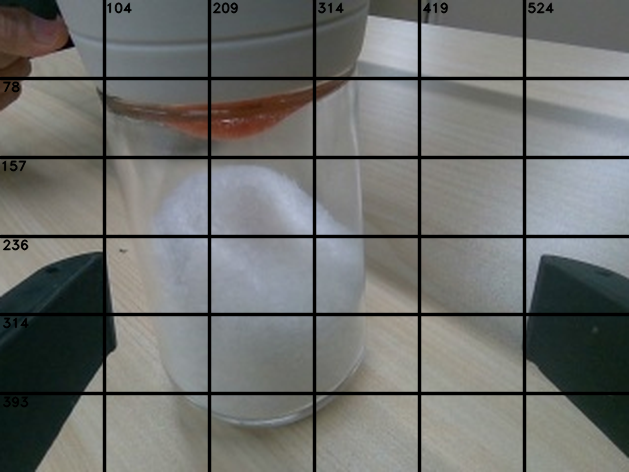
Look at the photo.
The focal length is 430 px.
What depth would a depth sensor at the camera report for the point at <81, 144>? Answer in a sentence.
The depth is 26 centimetres.
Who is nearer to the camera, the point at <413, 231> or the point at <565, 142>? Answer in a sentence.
The point at <413, 231> is closer.
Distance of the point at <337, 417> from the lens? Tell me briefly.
About 13 centimetres.
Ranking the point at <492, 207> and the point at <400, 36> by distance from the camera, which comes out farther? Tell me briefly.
Looks like the point at <400, 36>.
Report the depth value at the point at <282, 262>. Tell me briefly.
Roughly 9 centimetres.
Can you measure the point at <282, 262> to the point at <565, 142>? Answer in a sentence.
My estimate is 23 centimetres.
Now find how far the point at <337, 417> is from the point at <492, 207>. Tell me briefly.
Roughly 13 centimetres.
